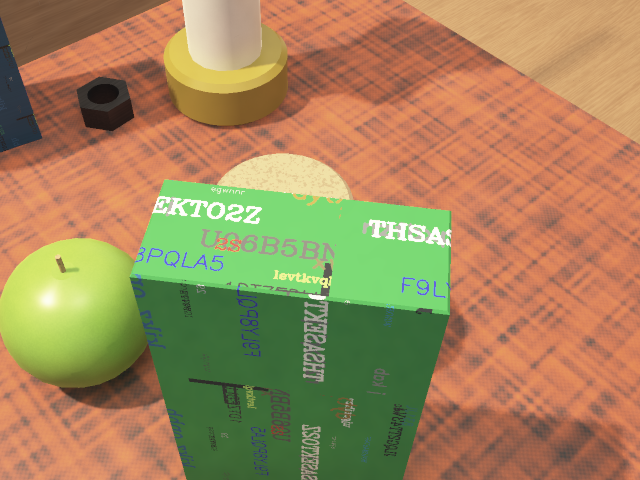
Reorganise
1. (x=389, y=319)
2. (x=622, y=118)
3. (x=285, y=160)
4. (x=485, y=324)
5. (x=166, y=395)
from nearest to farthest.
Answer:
(x=389, y=319), (x=166, y=395), (x=285, y=160), (x=485, y=324), (x=622, y=118)

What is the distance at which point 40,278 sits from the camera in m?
0.336

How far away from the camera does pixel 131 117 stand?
0.500 metres

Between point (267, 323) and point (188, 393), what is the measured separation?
0.060 meters

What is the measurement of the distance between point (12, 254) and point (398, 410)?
26.7cm

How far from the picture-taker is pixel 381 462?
0.957 feet

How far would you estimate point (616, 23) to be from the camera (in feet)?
6.160

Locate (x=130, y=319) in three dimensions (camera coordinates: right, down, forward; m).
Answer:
(-0.086, 0.036, 0.343)

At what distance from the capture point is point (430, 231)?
0.751 ft

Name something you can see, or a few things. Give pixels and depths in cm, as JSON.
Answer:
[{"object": "nut", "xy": [104, 95], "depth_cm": 50.4}]

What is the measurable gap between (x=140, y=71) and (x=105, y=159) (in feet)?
0.293

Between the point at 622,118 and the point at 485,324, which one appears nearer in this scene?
the point at 485,324

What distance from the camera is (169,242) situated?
22.3cm

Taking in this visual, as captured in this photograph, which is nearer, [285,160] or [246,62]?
[285,160]

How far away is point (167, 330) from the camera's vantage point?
9.29 inches

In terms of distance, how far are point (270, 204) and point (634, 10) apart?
195.5 cm

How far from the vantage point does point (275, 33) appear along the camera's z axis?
508 mm

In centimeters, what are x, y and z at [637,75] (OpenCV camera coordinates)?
(73.7, -38.2, 174.7)
